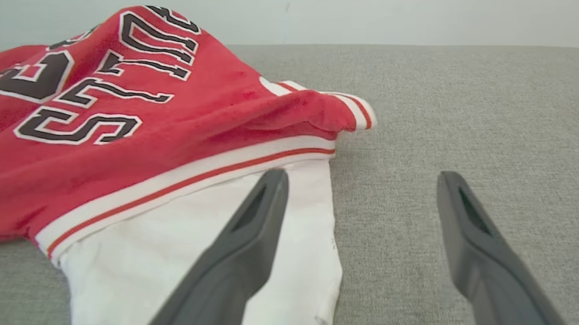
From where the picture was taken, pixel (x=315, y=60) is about 0.382 m away.
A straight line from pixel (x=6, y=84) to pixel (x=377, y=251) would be 0.249 m long.
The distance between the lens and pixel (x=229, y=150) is 0.225 m.
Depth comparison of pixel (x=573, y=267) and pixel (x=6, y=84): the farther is pixel (x=6, y=84).
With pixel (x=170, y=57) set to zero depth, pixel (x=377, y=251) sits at -0.107 m.
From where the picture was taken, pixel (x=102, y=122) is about 0.259 m away.
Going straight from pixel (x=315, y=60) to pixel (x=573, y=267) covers 0.287 m.
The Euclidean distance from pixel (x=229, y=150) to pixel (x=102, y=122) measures 0.090 m.
